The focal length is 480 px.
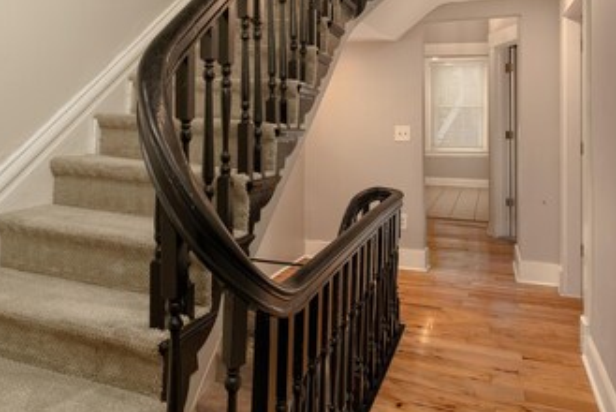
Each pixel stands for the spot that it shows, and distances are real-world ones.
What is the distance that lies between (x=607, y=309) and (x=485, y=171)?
5680 millimetres

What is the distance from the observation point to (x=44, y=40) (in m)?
1.89

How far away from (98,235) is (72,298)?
0.66 feet

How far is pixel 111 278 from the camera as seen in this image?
1.59 m

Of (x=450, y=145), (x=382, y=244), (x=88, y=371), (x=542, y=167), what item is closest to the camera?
(x=88, y=371)

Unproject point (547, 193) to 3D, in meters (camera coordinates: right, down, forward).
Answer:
(1.85, -0.12, 3.76)

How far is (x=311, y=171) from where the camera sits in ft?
14.7

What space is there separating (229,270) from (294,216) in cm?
345

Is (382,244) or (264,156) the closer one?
(264,156)

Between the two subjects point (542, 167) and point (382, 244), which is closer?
point (382, 244)

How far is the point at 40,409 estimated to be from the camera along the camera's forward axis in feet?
4.02

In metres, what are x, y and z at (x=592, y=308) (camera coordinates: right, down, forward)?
(1.45, 0.50, 2.58)

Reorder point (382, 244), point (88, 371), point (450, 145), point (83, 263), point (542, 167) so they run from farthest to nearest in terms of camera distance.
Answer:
point (450, 145)
point (542, 167)
point (382, 244)
point (83, 263)
point (88, 371)

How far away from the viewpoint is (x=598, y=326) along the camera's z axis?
243cm

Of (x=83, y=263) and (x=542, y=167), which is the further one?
(x=542, y=167)

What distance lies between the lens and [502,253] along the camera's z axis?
15.5 feet

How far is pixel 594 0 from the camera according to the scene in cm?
227

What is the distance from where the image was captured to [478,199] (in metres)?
7.31

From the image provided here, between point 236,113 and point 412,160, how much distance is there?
7.50ft

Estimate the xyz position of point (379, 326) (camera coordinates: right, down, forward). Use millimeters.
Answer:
(354, 580, 2519)

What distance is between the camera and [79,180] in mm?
1921

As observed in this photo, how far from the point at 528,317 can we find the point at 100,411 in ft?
9.28

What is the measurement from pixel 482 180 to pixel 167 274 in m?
7.32
